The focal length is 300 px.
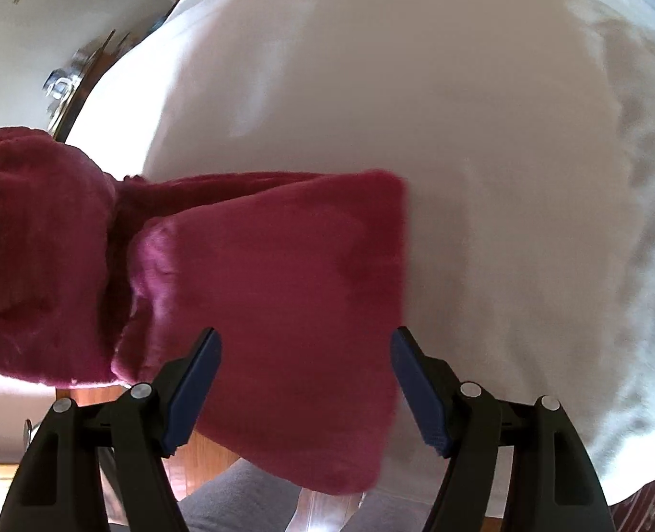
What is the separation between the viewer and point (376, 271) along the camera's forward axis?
0.569ft

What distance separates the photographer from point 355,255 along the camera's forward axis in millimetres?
173

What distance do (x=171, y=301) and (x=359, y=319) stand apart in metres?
0.12

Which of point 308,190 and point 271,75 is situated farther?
point 271,75

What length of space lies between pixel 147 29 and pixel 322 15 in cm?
303.1

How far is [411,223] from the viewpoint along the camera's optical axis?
177mm

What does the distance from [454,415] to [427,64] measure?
23.5 cm

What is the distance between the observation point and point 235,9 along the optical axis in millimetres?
291

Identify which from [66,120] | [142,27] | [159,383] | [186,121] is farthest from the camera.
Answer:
[142,27]

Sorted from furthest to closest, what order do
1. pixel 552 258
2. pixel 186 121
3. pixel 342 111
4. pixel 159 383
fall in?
pixel 186 121, pixel 342 111, pixel 552 258, pixel 159 383

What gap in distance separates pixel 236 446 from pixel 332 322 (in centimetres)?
10.1

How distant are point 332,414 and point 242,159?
22.5cm

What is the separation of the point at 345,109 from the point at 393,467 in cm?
26.3

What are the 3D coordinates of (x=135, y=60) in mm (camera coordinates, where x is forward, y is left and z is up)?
(408, 382, 423)

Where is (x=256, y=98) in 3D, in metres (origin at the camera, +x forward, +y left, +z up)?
(0.259, 0.068, 0.167)

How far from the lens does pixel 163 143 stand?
0.32 meters

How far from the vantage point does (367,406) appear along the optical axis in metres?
0.16

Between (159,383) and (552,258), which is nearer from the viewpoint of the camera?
(159,383)

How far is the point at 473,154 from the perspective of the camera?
165mm

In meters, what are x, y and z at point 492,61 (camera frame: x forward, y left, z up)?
(0.166, -0.132, 0.156)

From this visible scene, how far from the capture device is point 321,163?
22.0 cm

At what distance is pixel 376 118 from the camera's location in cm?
20.3
